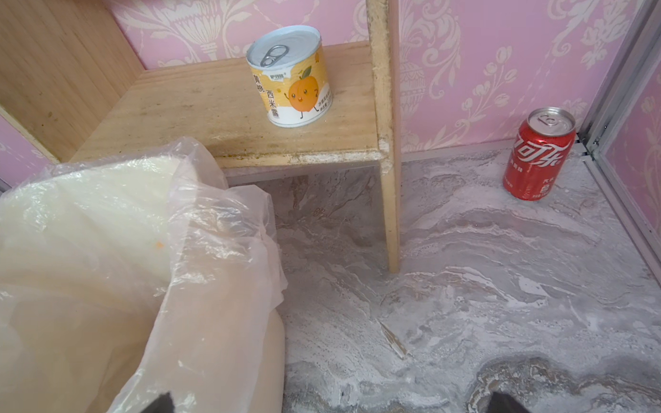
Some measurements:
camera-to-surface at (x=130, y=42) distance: 0.492 m
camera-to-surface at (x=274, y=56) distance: 0.315 m
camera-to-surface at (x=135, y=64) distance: 0.494 m
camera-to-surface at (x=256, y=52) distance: 0.327 m
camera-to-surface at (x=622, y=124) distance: 0.532 m
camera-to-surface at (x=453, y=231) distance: 0.483 m
